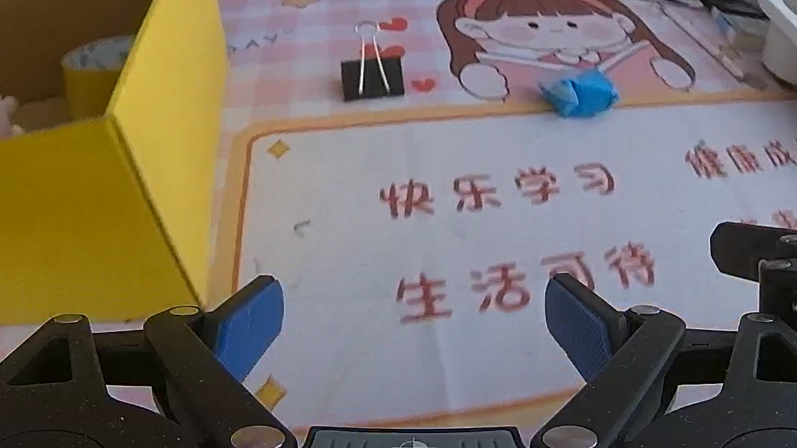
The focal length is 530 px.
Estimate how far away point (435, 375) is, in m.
0.210
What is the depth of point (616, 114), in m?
0.345
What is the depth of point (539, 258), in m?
0.256
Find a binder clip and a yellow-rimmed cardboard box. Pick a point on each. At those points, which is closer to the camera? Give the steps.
Binder clip: pixel (363, 83), depth ≈ 34.8 cm
Yellow-rimmed cardboard box: pixel (90, 218), depth ≈ 17.0 cm
Depths: 17.0 < 34.8
Closer to the camera: yellow-rimmed cardboard box
